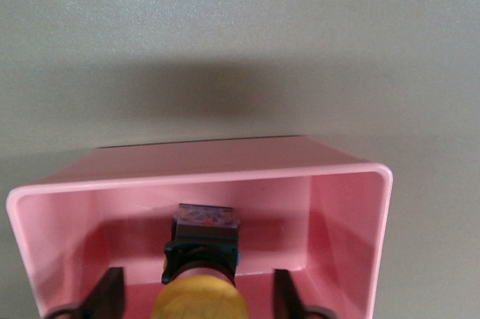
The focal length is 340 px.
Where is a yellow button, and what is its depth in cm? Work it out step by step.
Pixel: (199, 312)
Edge pixels: (152, 318), (247, 318)
Apparent span = 247 - 152 = 95 px
True span ≈ 3.7 cm
Distance = focal length × true span / apparent span = 340 × 3.7 / 95 = 13.2 cm
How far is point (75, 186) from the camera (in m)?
0.120
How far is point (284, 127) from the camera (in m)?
0.192
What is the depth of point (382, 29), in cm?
17.9
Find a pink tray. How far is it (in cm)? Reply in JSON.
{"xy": [309, 202], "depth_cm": 20.8}
